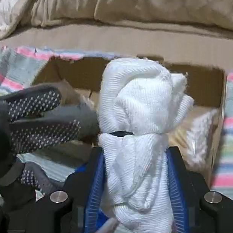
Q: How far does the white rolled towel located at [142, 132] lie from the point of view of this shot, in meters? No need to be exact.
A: about 0.11 m
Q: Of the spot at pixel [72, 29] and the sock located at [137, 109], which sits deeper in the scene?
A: the spot at pixel [72, 29]
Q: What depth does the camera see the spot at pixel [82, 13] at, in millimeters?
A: about 555 mm
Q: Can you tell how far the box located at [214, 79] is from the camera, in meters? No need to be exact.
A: about 0.25 m
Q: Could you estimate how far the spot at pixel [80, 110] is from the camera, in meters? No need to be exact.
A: about 0.27 m
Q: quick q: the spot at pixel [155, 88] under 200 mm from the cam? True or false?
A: true
